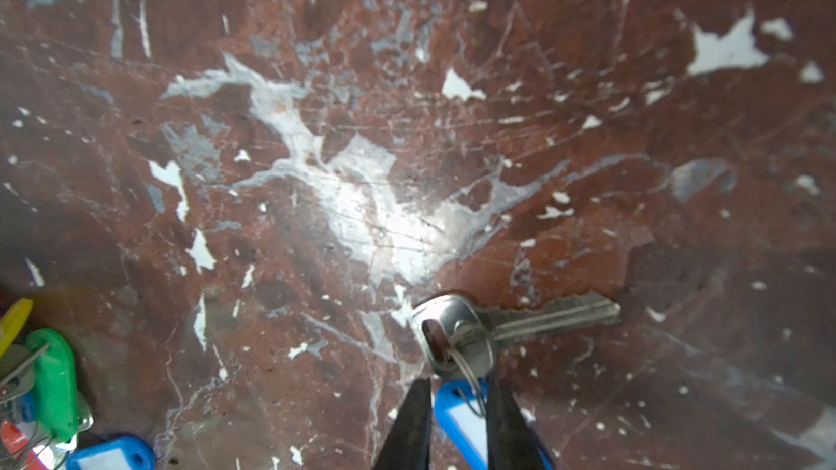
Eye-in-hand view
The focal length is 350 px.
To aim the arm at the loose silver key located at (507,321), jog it 1.5 cm to the right and 1.9 cm up.
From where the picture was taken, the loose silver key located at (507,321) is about 9.1 cm away.
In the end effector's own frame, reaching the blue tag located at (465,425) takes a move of 0.4 cm to the right, 1.7 cm down and 0.3 cm forward.
